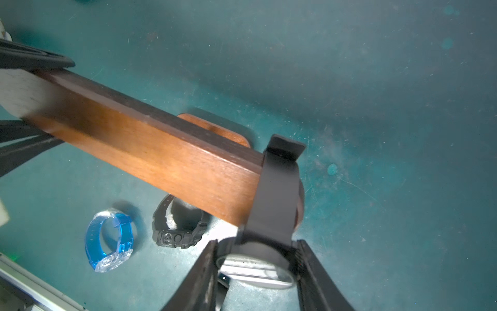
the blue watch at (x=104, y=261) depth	23.9 cm.
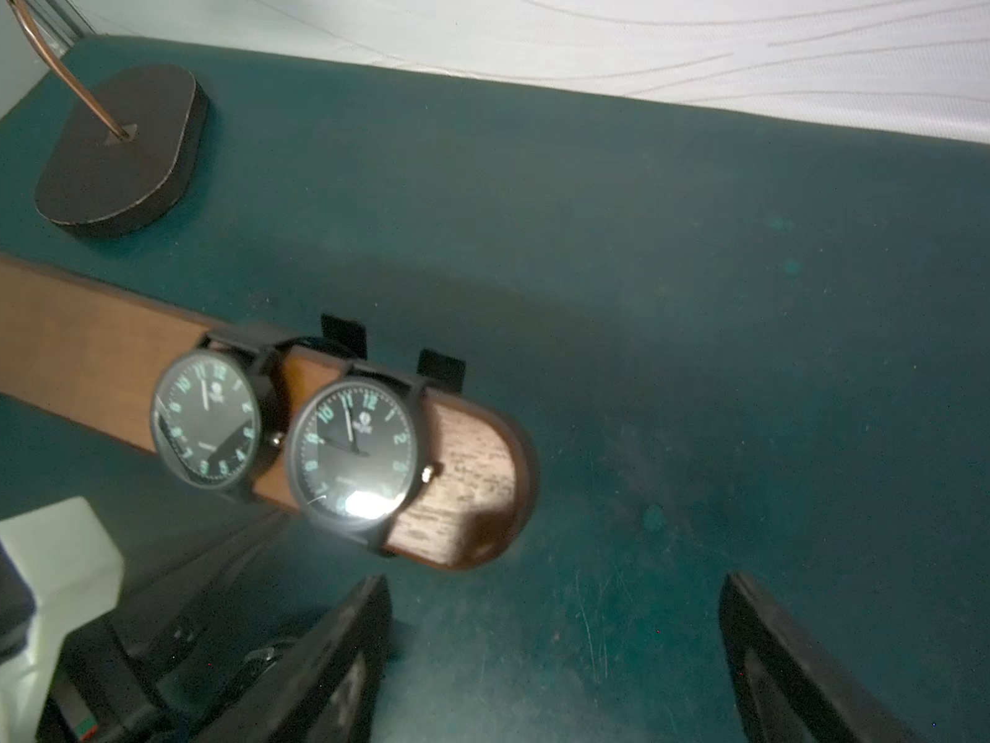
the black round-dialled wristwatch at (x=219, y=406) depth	12.4 cm.
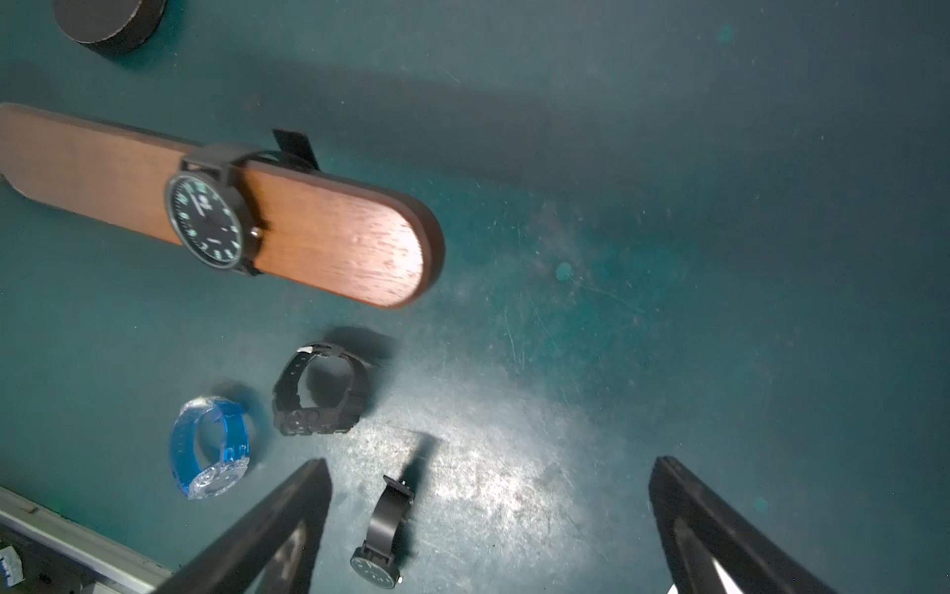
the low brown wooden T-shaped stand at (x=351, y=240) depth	13.9 cm.
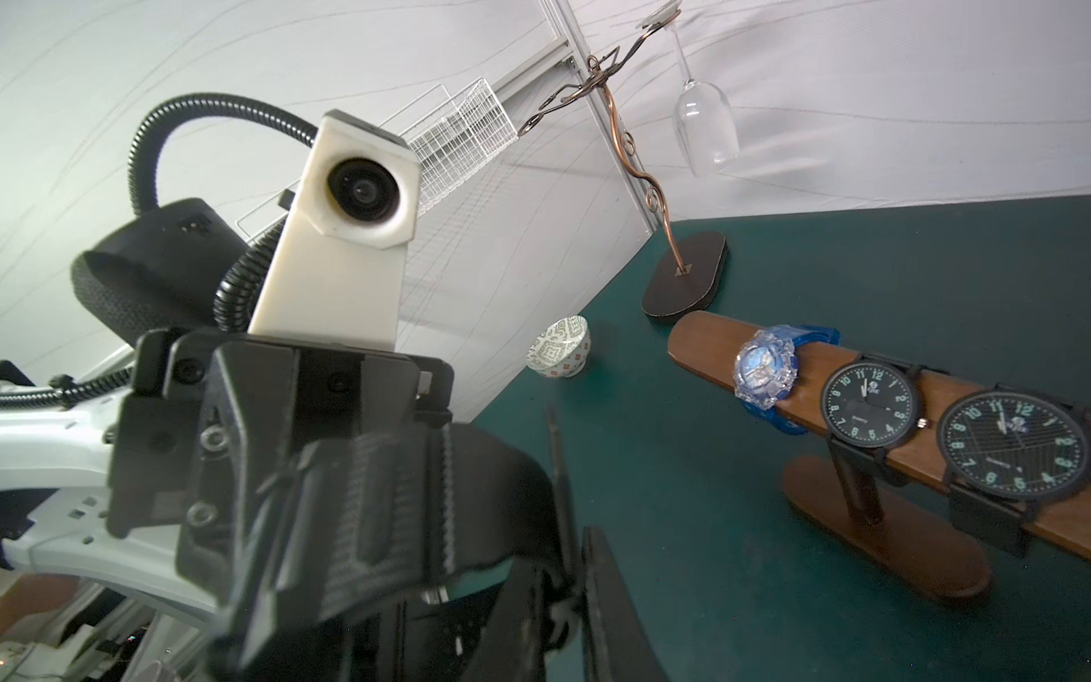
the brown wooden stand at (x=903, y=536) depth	26.0 cm.
